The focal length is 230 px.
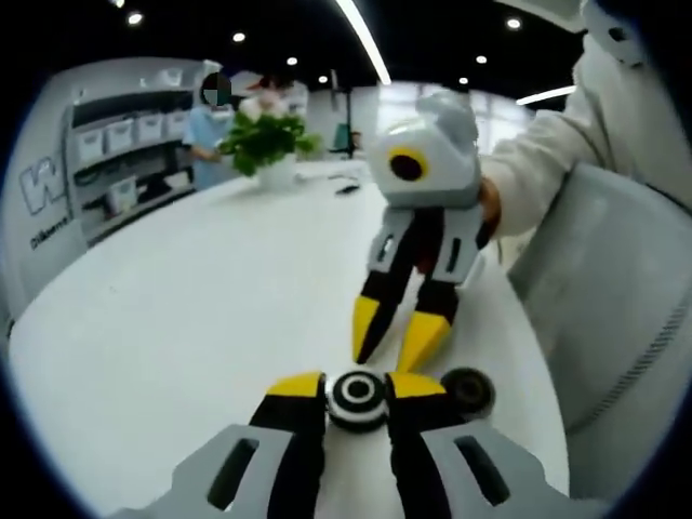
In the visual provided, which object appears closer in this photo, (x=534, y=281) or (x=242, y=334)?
(x=242, y=334)

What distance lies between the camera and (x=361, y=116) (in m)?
3.866

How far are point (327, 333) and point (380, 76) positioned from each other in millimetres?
5077

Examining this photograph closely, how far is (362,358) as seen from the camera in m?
0.153

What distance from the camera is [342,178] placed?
0.882 m

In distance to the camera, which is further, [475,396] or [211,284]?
[211,284]

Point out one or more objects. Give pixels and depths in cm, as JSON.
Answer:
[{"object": "potted plant", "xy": [265, 146], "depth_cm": 63.2}]

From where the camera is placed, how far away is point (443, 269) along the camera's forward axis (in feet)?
0.460

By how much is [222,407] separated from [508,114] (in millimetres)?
5543

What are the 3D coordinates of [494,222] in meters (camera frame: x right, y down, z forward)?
(0.140, -0.043, 0.190)

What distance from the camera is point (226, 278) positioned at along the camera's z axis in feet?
0.866

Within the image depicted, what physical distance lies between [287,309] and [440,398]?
0.173 m

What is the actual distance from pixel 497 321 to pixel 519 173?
0.160 m

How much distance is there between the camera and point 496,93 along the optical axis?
9.805 ft

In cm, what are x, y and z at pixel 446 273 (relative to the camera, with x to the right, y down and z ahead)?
(6.1, 0.5, 13.9)

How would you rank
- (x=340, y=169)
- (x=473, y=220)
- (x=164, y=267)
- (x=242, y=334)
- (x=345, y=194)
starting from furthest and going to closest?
(x=340, y=169), (x=345, y=194), (x=164, y=267), (x=242, y=334), (x=473, y=220)

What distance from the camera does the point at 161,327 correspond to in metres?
0.179

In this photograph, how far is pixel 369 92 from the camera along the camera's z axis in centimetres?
366.0
